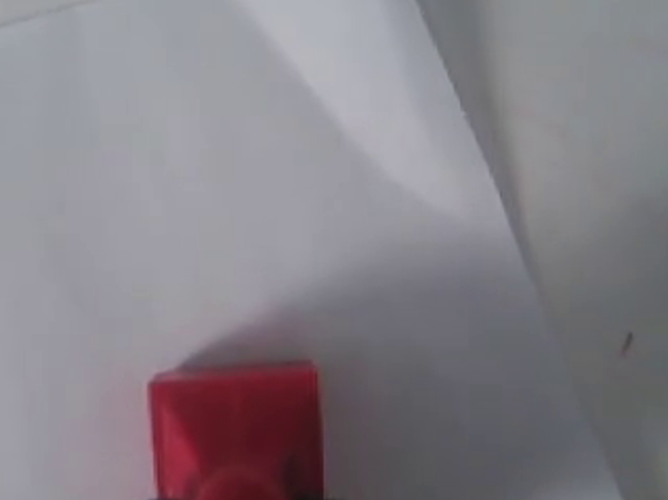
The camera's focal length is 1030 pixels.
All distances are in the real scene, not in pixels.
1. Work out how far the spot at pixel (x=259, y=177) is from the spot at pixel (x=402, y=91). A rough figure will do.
21 mm
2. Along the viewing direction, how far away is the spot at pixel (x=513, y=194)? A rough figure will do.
134 mm
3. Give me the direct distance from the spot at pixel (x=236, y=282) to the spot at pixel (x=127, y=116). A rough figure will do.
26 mm
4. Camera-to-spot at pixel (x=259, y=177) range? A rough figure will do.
133 mm
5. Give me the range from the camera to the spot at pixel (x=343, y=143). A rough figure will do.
134 mm
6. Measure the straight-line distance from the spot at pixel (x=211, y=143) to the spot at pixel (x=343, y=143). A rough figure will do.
17 mm
